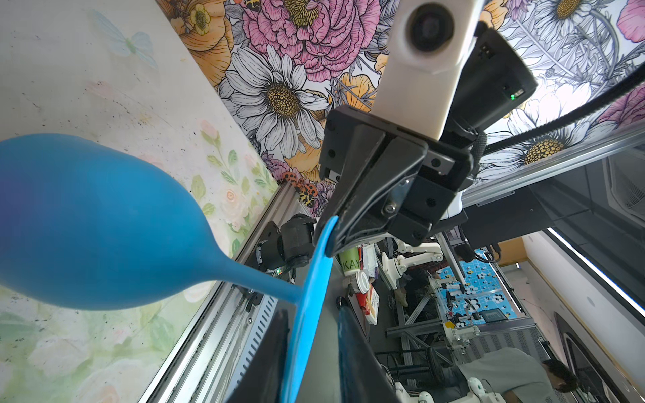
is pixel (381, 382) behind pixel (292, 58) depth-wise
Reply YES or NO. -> NO
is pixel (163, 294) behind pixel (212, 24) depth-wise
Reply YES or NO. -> NO
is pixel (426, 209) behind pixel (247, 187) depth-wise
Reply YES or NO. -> NO
